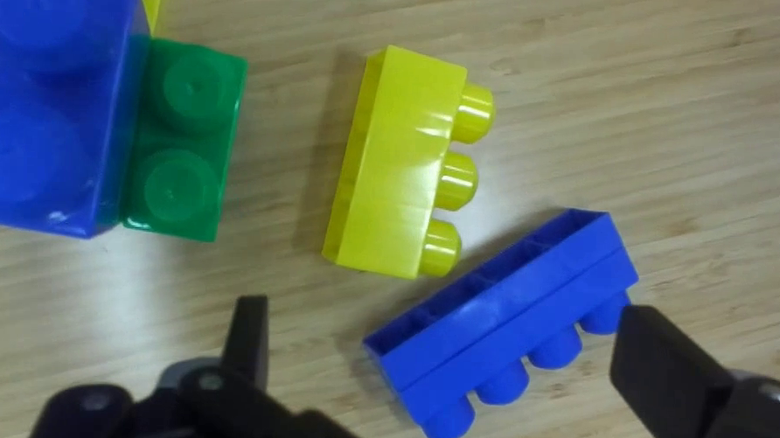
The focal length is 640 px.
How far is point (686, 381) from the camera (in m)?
0.129
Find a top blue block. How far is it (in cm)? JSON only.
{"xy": [43, 95], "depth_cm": 15.4}
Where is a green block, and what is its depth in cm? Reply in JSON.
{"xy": [188, 138], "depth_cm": 20.5}
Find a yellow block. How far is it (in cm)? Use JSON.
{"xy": [397, 160], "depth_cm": 26.5}
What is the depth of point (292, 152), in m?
0.289
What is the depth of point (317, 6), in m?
0.284
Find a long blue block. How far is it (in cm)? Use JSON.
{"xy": [509, 330], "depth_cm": 28.1}
